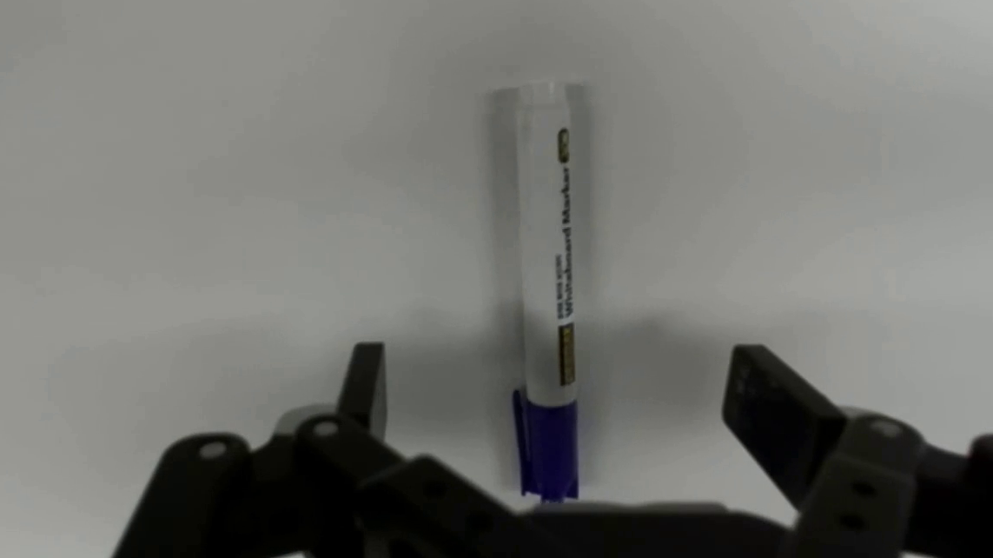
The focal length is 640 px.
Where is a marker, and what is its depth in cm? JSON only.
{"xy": [546, 395], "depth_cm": 19.8}
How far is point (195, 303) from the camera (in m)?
0.205
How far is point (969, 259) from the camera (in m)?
0.198
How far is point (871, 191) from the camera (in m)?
0.192
